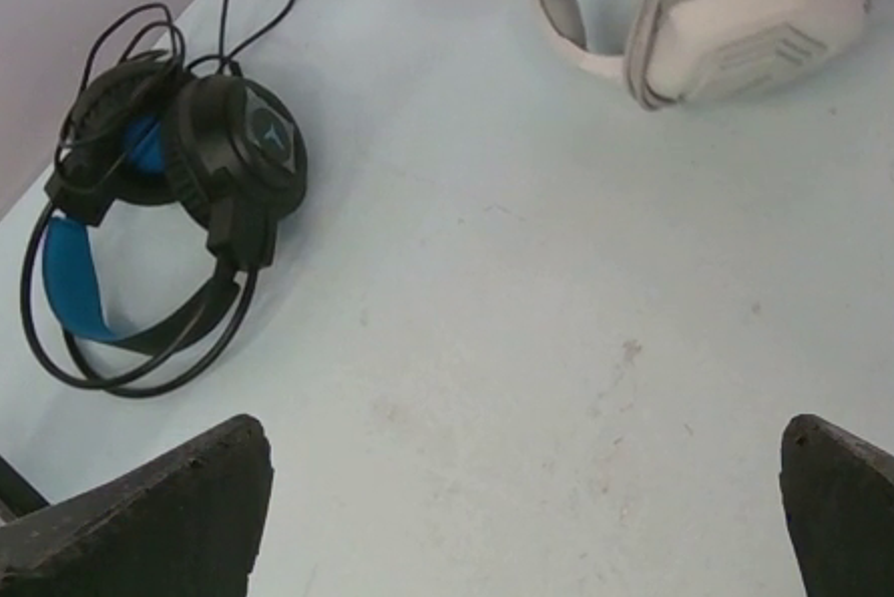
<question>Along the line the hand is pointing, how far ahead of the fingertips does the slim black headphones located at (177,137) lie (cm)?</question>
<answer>33.8 centimetres</answer>
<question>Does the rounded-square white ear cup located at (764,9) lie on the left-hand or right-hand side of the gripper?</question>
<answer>right</answer>
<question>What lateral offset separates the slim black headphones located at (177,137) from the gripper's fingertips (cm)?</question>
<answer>20.9 centimetres to the left</answer>
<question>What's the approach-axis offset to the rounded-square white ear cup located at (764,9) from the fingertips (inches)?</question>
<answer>12.3 inches</answer>
